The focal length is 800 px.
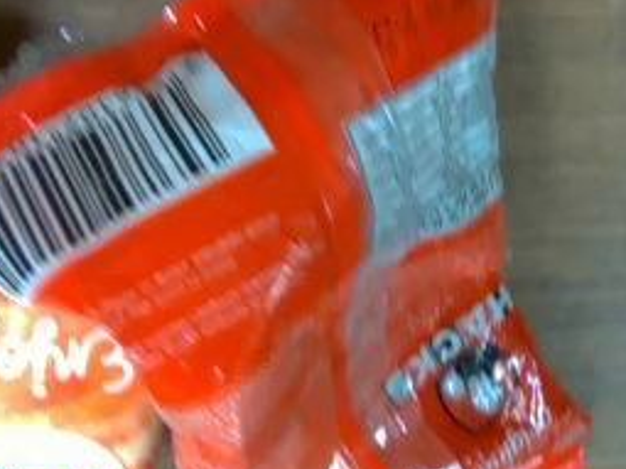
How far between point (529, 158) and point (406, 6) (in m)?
0.064

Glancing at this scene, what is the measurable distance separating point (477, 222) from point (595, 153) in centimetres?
4.6

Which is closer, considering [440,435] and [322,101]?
[322,101]

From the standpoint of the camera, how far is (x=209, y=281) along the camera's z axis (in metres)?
0.115

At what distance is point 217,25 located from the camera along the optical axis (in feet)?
0.381

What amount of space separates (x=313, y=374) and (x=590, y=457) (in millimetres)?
117

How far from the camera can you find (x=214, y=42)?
4.52 inches

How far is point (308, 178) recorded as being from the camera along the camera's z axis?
115 millimetres

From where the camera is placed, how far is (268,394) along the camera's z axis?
0.127 m

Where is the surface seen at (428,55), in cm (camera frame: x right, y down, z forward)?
(1.8, -2.7, 12.5)

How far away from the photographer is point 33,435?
0.529 feet

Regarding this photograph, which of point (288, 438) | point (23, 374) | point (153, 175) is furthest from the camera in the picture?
point (23, 374)

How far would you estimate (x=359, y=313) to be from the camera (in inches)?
5.47

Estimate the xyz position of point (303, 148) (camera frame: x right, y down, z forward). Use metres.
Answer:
(-0.001, -0.012, 0.114)

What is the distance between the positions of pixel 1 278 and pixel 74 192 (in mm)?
15

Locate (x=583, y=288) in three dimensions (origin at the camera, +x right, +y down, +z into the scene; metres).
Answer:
(0.067, 0.013, 0.189)

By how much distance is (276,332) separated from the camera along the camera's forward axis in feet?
0.399

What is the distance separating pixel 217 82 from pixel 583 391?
0.454ft

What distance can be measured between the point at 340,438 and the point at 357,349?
0.019m

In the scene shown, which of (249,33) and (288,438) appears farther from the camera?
(288,438)

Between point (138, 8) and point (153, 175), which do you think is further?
point (138, 8)

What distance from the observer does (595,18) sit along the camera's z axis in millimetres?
162

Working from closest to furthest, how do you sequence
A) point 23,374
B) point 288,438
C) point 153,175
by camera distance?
point 153,175
point 288,438
point 23,374
